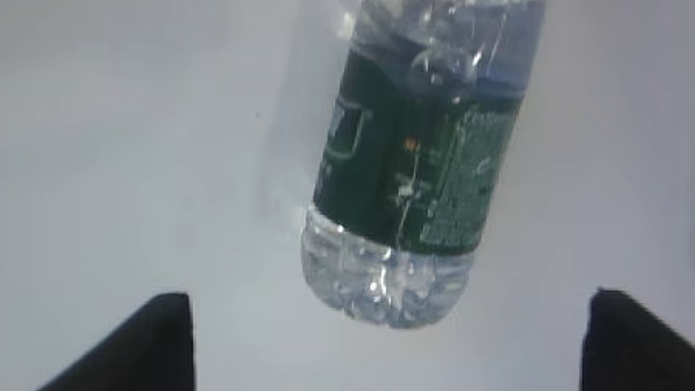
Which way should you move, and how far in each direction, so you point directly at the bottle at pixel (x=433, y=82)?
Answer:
right by 0.015 m, then up by 0.009 m
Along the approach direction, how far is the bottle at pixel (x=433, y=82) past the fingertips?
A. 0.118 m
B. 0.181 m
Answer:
A.
